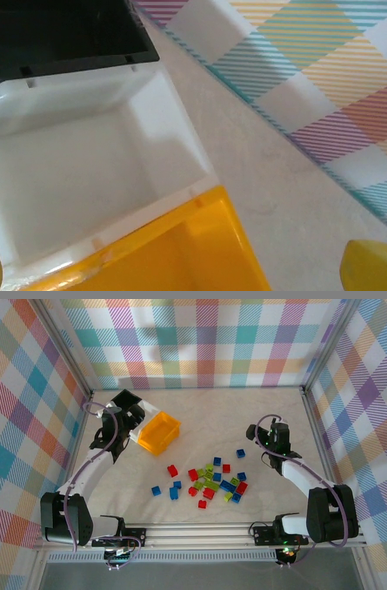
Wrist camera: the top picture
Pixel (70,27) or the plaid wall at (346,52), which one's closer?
Pixel (70,27) is the nearer one.

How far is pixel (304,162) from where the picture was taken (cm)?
Pixel (304,162) sits about 54.3 centimeters away.

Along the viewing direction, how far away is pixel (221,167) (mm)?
Roughly 421 millimeters from the viewpoint.

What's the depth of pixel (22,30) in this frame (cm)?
31.0 centimeters, roughly.

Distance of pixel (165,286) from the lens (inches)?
Roughly 12.4 inches from the viewpoint.

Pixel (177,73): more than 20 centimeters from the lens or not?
yes

